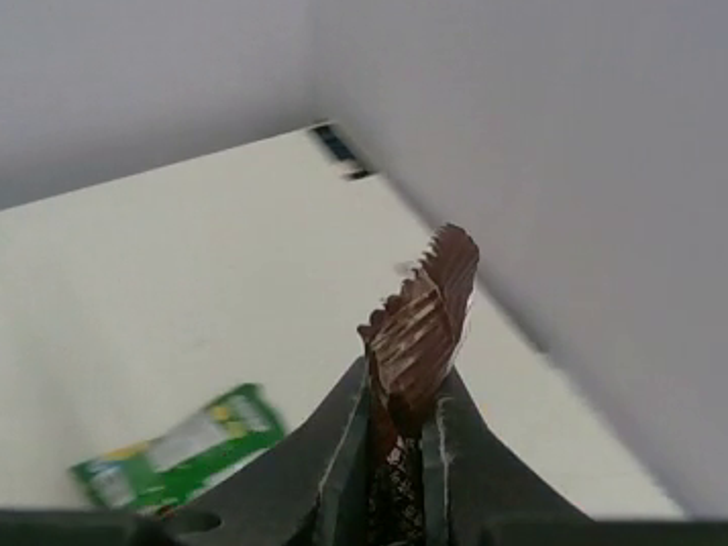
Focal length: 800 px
Depth estimate for the spot at x=510, y=357, please. Use mm. Digits only. -> 778
Where in the image can you see a dark bar? -> x=414, y=329
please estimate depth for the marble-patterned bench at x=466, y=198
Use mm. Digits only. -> Not in view.
